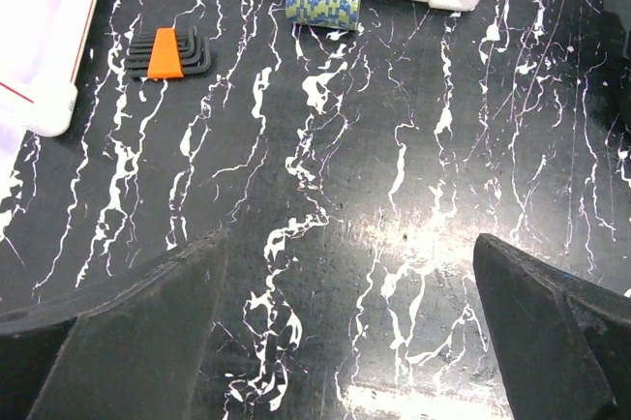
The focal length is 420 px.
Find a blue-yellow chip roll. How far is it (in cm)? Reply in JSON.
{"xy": [321, 3], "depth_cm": 38.1}
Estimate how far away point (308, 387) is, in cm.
34.5
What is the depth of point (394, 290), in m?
0.364
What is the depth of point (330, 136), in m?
0.392
